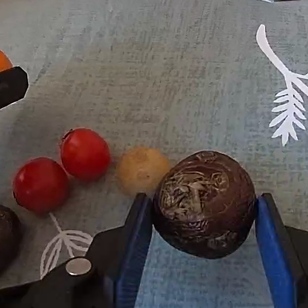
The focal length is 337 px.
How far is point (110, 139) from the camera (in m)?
0.191
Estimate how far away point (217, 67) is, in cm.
22.3
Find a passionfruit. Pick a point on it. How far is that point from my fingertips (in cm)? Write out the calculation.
Where the fingertips would meet: pixel (203, 213), depth ≈ 12.9 cm
Passionfruit: pixel (202, 204), depth ≈ 11.0 cm
Forward = object depth - fingertip depth = 11.0 - 12.9 = -1.9 cm
Right of the fingertips ≈ 0.0 cm
Down from the fingertips ≈ -0.8 cm
Straight-line distance = sqrt(forward^2 + right^2 + down^2) = sqrt((-1.9)^2 + 0.0^2 + (-0.8)^2) = 2.1 cm
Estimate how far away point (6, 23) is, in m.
0.287
